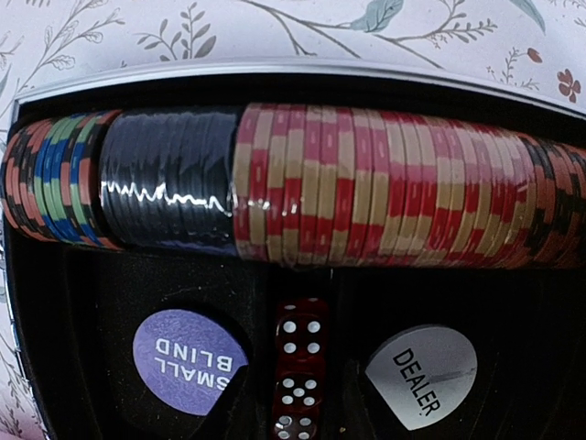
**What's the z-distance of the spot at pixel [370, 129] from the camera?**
Around 6.2cm.

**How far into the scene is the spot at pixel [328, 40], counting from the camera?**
That's 9.9cm.

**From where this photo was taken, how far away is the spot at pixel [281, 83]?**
I'd estimate 7.3cm.

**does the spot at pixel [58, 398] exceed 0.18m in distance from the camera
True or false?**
False

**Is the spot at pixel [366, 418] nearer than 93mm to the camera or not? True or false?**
True

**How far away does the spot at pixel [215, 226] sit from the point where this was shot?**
It's 6.4cm away.

